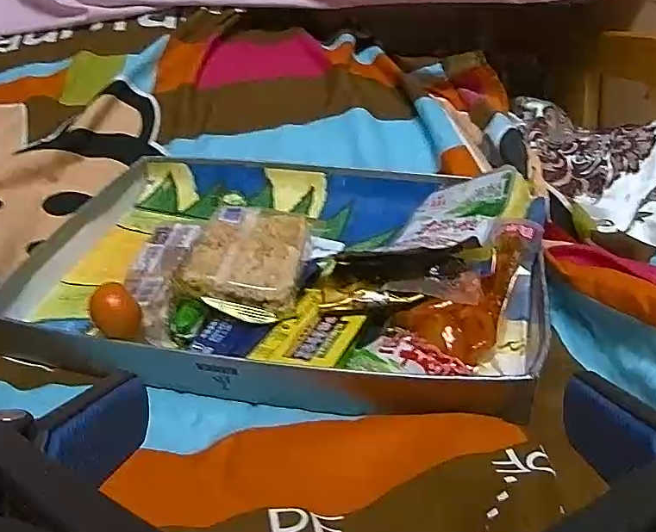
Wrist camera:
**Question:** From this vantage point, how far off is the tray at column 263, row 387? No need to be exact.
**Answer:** 342 mm

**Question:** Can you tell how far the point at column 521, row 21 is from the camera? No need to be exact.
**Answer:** 874 mm

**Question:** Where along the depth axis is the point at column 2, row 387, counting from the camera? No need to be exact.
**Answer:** 349 mm

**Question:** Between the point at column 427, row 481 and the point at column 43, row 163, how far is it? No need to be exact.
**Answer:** 461 mm

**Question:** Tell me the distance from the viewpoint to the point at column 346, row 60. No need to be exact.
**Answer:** 671 mm

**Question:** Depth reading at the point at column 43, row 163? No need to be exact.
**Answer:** 554 mm

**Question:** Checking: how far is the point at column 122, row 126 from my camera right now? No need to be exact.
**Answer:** 610 mm

